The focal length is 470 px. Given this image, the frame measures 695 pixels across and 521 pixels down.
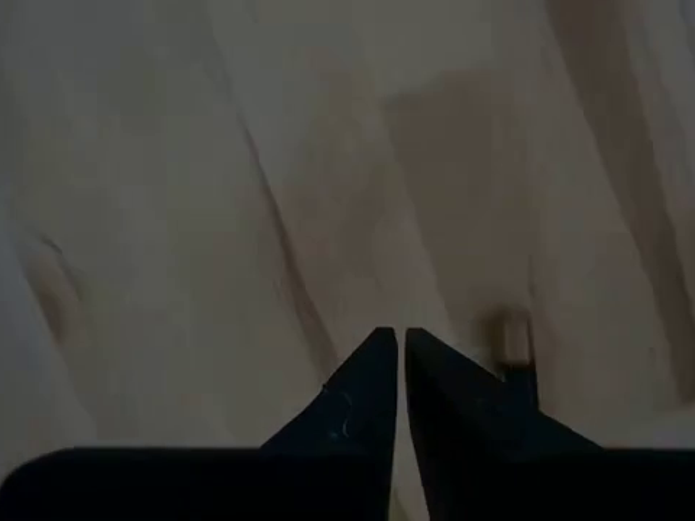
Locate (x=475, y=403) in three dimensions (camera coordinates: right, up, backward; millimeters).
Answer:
(18, -20, -66)

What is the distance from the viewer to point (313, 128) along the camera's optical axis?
16.4 centimetres

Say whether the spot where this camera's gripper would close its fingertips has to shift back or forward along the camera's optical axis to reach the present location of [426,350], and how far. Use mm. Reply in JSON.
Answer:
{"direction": "back", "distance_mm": 21}

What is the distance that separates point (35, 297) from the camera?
0.17m

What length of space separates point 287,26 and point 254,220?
0.07 metres

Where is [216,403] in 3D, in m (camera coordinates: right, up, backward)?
(-0.048, -0.053, -0.174)

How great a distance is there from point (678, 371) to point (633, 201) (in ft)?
0.23

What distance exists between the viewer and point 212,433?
0.18 metres

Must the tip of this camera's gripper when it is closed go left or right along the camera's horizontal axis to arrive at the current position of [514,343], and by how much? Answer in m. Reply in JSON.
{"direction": "right", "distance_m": 0.049}

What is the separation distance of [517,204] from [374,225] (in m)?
0.05

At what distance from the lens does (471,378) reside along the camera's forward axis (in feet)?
0.25

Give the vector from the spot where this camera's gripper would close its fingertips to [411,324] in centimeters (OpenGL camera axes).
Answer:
(1.1, -0.5, -6.4)

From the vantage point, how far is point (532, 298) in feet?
0.57

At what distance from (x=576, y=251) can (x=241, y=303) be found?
125 millimetres

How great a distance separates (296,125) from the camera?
163mm

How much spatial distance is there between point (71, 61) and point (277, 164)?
7.6cm

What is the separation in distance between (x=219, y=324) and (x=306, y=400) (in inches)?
1.67

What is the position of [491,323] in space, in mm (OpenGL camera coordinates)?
(54, -24, -174)

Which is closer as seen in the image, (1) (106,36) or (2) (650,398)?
(1) (106,36)

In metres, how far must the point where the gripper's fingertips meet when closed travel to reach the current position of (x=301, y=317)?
0.07

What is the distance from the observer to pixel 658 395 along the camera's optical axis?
0.589ft

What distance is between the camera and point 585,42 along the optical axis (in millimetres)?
163

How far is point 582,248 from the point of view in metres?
0.17
